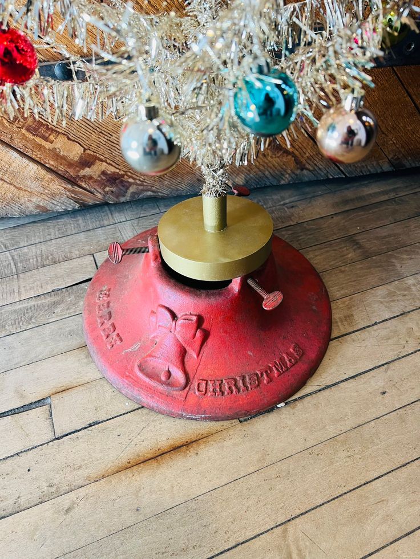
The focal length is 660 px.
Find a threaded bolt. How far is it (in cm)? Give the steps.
Pixel: (122, 252)
Endpoints: (108, 253), (148, 249)
Span in pixels = sqrt((148 - 108)^2 + (253 - 249)^2) = 40 px
Real span ≈ 5.0 cm
Depth = focal length * real span / span in pixels = 660 * 5.0 / 40 = 82.5 cm
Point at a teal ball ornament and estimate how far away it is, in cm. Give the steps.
Pixel: (266, 103)
Endpoints: (250, 132), (282, 73)
Span in pixels = sqrt((282 - 250)^2 + (132 - 73)^2) = 67 px
Real span ≈ 5.6 cm
Depth = focal length * real span / span in pixels = 660 * 5.6 / 67 = 55.2 cm
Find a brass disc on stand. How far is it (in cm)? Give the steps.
Pixel: (215, 244)
Endpoints: (160, 240), (271, 235)
Span in pixels = sqrt((271 - 160)^2 + (240 - 235)^2) = 111 px
Real span ≈ 12.9 cm
Depth = focal length * real span / span in pixels = 660 * 12.9 / 111 = 76.7 cm
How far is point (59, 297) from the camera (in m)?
0.934
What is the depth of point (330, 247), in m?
1.013
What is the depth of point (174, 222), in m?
0.786
